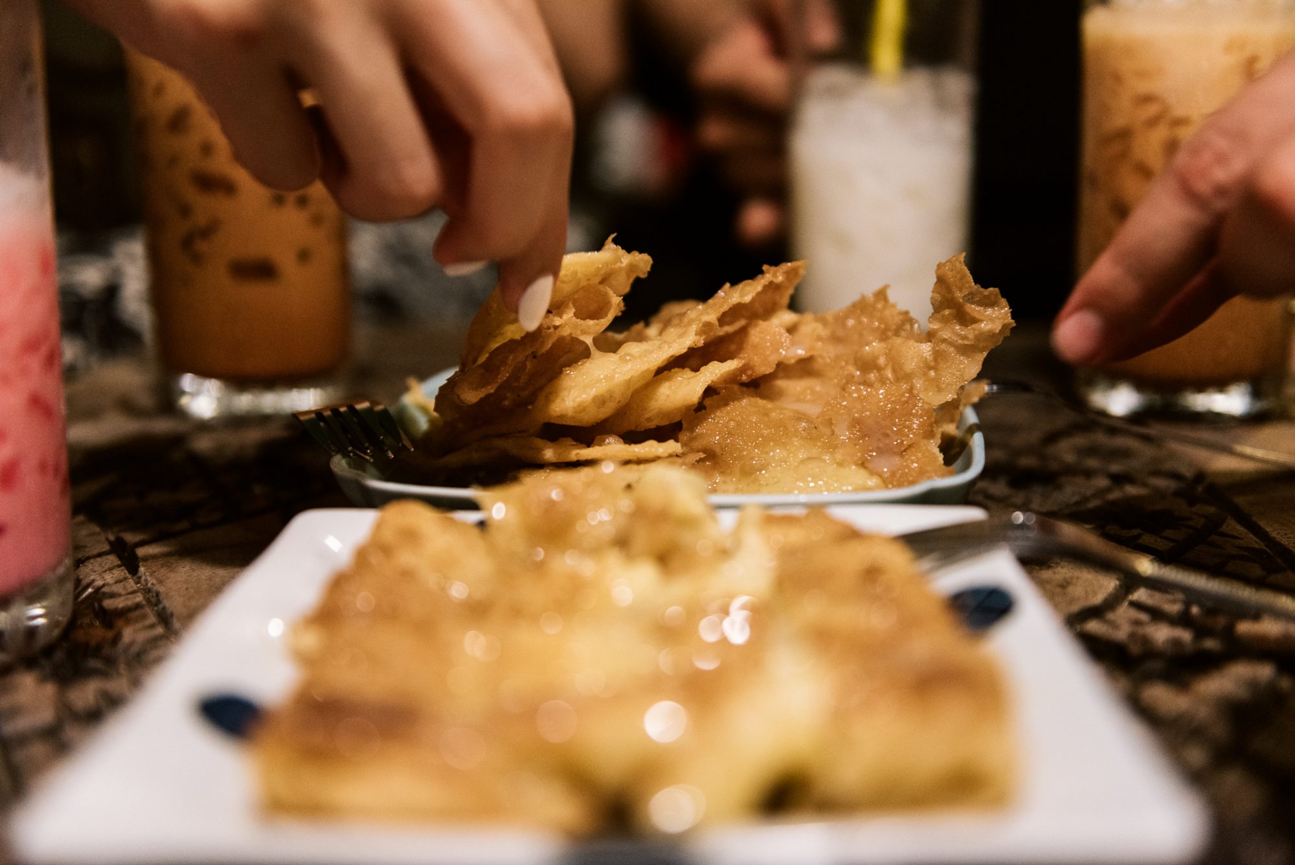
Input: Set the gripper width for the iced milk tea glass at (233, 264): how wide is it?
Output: 7.5 cm.
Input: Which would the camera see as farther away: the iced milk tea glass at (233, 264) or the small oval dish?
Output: The iced milk tea glass.
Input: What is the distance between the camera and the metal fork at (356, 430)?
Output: 46.9 cm.
